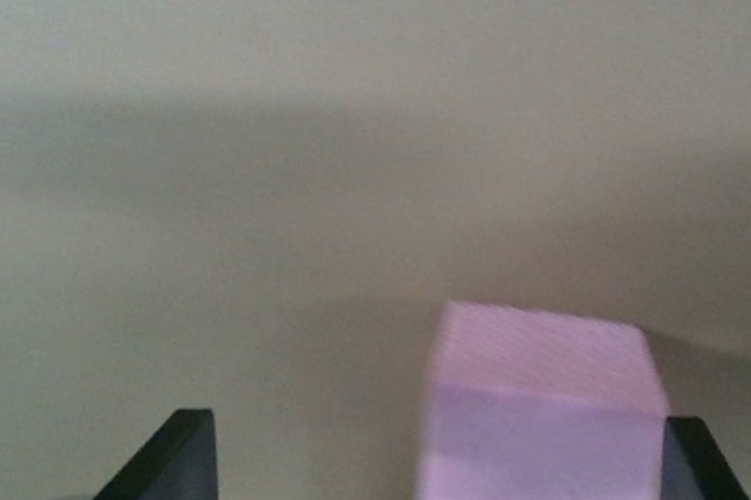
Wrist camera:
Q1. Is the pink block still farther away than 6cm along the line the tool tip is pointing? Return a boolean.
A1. False

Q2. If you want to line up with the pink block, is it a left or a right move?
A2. Right

